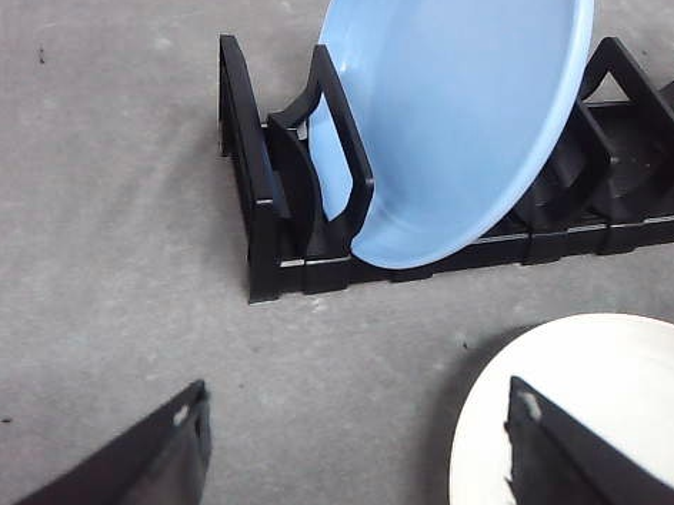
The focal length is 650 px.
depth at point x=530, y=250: 36.9 cm
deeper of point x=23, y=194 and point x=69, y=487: point x=23, y=194
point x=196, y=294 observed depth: 33.8 cm
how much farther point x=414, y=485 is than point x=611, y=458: 20.1 cm
